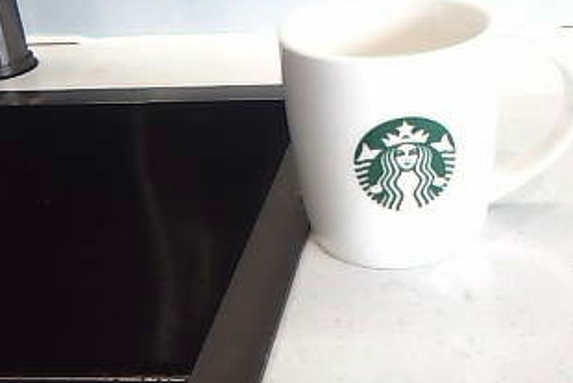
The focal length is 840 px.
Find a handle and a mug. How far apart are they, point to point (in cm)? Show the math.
Handle: at (514, 172), depth ≈ 35.8 cm
Mug: at (390, 93), depth ≈ 29.8 cm
Gap across the image ≈ 6.2 cm
Depth gap = 35.8 - 29.8 = 6.0 cm
Distance = sqrt(gap across the image^2 + depth gap^2) = sqrt(6.2^2 + 6.0^2) = 8.6 cm
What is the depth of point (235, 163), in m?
0.493
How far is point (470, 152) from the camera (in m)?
0.319
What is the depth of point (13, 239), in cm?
52.8
